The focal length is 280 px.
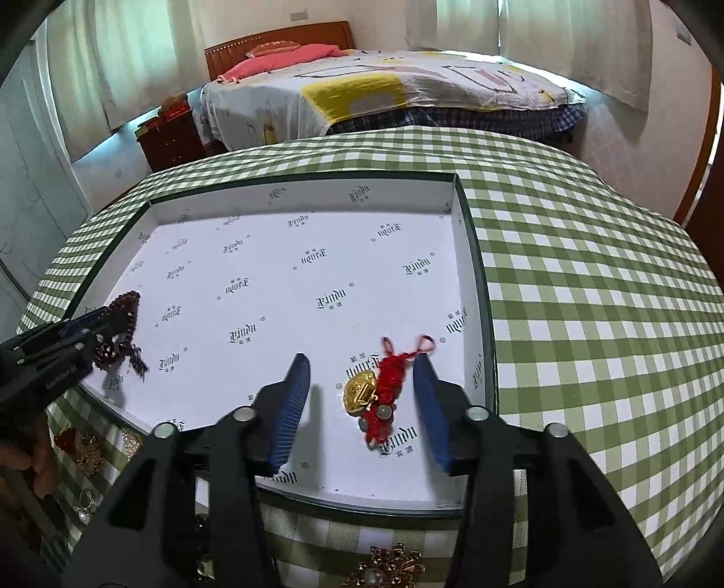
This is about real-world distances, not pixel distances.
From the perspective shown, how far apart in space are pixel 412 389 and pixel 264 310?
0.334 ft

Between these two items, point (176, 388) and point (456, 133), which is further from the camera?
point (456, 133)

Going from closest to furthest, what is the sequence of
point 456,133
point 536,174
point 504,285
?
point 504,285, point 536,174, point 456,133

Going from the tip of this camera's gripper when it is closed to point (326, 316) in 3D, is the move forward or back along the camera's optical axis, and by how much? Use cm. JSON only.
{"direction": "forward", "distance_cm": 3.4}

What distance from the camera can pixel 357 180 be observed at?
0.21 meters

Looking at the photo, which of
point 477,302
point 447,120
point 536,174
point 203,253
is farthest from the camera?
point 447,120

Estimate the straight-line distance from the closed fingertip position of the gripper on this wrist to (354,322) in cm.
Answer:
3.5

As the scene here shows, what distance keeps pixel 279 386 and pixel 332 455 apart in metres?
0.05

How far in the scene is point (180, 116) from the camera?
1.38 metres

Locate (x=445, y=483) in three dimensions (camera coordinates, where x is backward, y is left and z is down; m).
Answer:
(-0.099, -0.037, 0.086)

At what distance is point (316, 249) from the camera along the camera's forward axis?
0.660 ft

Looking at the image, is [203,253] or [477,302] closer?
[477,302]

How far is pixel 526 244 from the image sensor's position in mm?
191

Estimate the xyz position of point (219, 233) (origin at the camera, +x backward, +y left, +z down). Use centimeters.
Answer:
(-23.0, 13.2, -5.4)

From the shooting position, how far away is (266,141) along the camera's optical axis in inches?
25.26

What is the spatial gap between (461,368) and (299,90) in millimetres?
516

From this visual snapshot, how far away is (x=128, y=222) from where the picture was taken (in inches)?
8.71

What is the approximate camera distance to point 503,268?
6.95 inches

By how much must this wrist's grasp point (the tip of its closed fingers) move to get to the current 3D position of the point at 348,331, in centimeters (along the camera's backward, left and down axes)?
(-2.6, 0.9, -1.4)

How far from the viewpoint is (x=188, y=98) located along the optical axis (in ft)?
4.85

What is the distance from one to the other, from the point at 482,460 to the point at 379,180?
7.80 inches

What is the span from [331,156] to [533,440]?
1.016ft

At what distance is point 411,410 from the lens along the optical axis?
4.86 inches

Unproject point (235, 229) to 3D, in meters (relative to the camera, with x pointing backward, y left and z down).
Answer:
(-0.231, 0.115, -0.056)

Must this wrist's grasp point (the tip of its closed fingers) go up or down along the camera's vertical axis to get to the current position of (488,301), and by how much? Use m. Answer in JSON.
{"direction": "up", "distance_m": 0.032}

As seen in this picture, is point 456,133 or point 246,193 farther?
point 456,133

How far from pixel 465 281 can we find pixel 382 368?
7.1cm
